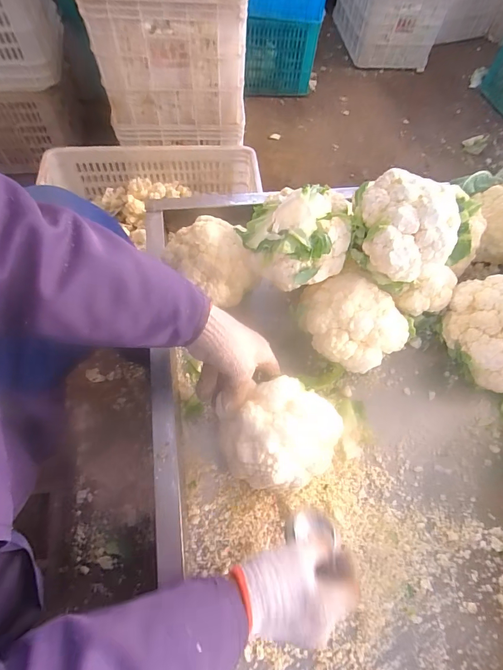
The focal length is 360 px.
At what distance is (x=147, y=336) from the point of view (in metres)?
0.377

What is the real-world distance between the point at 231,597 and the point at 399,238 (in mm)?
440

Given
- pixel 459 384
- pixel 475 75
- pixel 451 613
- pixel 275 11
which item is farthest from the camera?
pixel 475 75

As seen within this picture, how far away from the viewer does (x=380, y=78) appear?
164.6 centimetres

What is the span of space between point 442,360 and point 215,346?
0.431 m

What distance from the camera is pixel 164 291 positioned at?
367 millimetres

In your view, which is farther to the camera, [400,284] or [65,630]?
[400,284]

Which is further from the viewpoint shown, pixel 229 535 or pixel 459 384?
pixel 459 384

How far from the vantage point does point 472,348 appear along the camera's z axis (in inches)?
21.20

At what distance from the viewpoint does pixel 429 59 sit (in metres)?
1.715

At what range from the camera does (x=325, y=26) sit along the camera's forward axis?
74.36 inches

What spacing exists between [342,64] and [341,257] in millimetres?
1653

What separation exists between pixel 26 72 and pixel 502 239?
46.74 inches

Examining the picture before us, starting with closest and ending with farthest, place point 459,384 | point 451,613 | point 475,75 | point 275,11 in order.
1. point 451,613
2. point 459,384
3. point 275,11
4. point 475,75

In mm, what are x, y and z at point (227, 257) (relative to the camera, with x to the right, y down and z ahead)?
(-35, -114, 536)

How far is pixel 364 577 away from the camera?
0.448 meters

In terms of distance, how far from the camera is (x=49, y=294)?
0.327 metres

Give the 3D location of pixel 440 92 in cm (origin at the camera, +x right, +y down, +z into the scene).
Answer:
(82.7, -106.0, 160.6)

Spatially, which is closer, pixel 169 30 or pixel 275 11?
pixel 169 30

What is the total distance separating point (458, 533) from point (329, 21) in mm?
2316

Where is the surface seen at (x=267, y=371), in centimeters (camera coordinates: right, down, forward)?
(2.0, 4.9, 46.6)

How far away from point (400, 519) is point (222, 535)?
0.800ft

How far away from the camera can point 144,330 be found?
370 millimetres
